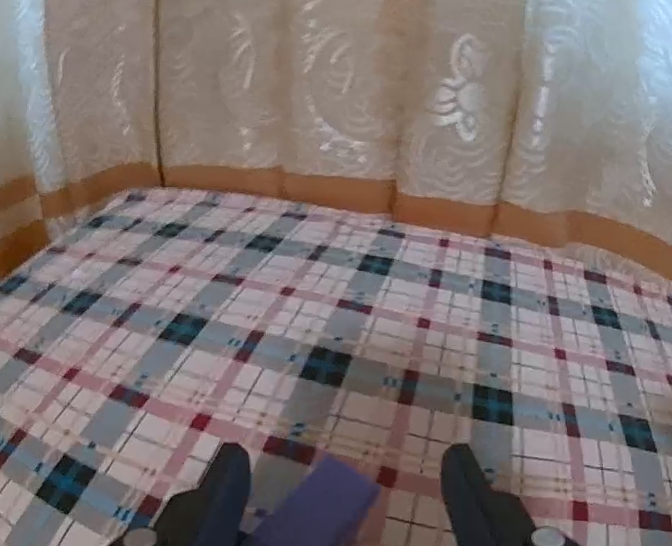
Is pixel (267, 436) or pixel (475, 6) the nearer one?

pixel (267, 436)

which one closer to camera, pixel (623, 91) or pixel (11, 349)?

pixel (11, 349)

So how far away from us is pixel (332, 333) in this picture? Roughly is fine.

24 cm

How far is pixel (436, 413) away from pixel (623, 91)? Roughly is fine.

29 cm

Which is nearer to us in this shot, pixel (179, 542) or pixel (436, 413)?

pixel (179, 542)

What distance separates pixel (475, 6) from pixel (11, 349)? Roughly is fine.

37 cm

Distance of pixel (332, 333) relative to pixel (267, 436)? Roughly is fine.

8 cm

